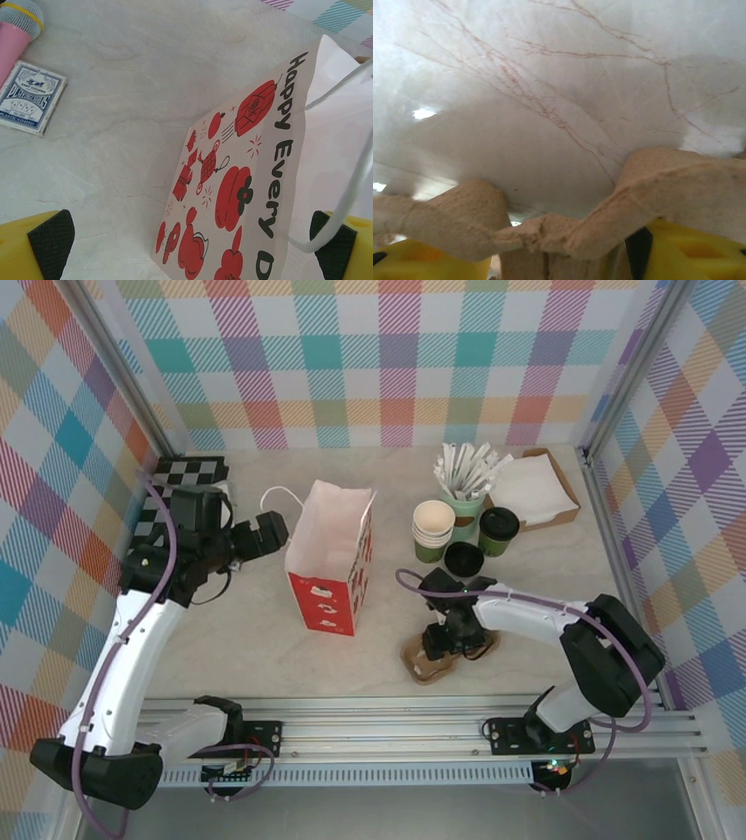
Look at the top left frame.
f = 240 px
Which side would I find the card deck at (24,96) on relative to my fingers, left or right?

left

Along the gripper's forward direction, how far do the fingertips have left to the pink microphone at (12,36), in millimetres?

271 millimetres

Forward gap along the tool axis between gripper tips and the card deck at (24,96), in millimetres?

240 millimetres

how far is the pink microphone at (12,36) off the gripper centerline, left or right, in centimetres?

23.4 centimetres to the left

